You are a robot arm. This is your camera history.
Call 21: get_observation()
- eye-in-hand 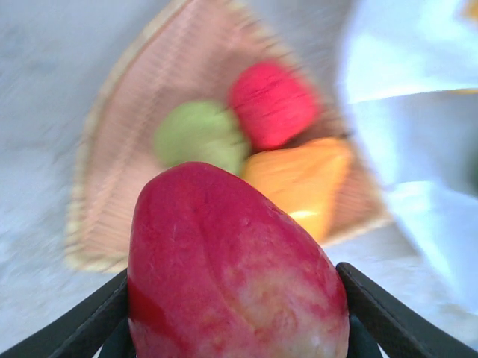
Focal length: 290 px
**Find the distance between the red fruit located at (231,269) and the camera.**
Roughly 7.2 cm

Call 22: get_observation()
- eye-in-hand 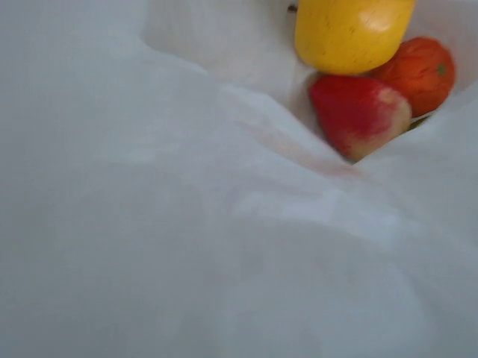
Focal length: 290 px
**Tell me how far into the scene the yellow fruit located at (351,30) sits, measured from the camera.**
Roughly 18.8 cm

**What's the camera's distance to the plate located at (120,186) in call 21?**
Roughly 21.9 cm

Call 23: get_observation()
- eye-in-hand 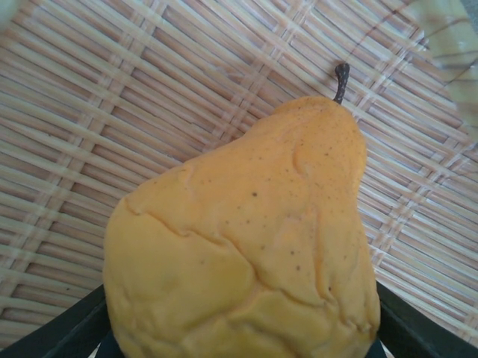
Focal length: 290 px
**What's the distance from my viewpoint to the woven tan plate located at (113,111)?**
Roughly 8.8 cm

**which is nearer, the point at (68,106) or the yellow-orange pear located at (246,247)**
The yellow-orange pear located at (246,247)

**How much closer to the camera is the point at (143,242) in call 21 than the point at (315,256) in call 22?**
11.8 cm

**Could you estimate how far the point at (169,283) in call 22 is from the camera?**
Roughly 17.8 cm

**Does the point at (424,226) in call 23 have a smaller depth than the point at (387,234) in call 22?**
Yes

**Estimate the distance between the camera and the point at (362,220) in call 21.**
Roughly 20.5 cm

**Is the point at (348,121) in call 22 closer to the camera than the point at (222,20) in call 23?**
No

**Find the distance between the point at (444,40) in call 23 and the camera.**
Roughly 9.4 cm

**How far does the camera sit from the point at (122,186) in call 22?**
Roughly 19.5 cm

